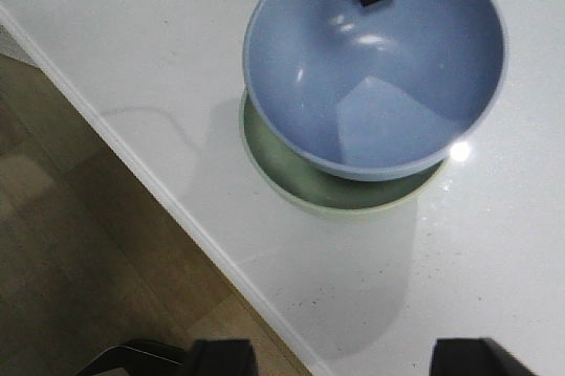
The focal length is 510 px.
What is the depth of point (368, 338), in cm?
32.9
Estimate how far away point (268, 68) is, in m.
0.319
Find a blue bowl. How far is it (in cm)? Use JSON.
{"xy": [369, 89], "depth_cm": 35.6}
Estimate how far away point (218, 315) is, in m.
1.065
